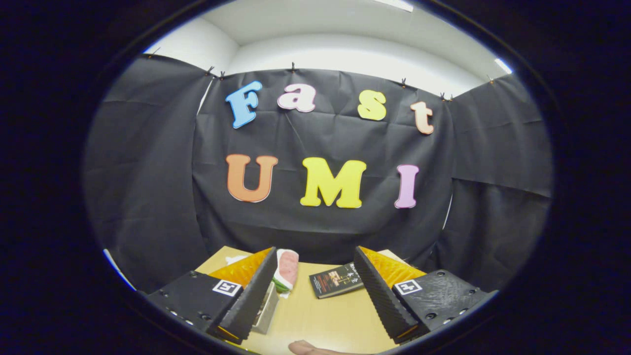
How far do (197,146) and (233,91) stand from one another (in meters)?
0.54

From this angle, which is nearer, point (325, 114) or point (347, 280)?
point (347, 280)

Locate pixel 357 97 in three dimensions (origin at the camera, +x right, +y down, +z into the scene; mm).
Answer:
(254, -640, 918)

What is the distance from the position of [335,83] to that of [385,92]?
14.95 inches

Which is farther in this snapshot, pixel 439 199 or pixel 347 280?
pixel 439 199

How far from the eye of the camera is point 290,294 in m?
0.50

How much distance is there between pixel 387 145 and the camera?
0.92 meters

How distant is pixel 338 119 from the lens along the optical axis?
0.91 meters

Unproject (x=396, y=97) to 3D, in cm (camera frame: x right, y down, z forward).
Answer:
(57.2, -70.7, 93.1)

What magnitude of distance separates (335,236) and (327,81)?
1168mm

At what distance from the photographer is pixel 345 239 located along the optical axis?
872 millimetres

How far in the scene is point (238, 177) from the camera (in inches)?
34.83

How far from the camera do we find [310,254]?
869 mm

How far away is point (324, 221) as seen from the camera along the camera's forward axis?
87.7cm

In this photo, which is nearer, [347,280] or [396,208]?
[347,280]

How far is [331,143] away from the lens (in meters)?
0.90

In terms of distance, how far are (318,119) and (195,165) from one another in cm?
90.6

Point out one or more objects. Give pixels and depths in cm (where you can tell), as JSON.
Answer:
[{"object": "dark booklet", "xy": [335, 280], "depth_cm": 55.9}, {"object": "wooden table", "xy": [321, 315]}, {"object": "white shoe", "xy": [287, 268], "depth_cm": 56.7}]
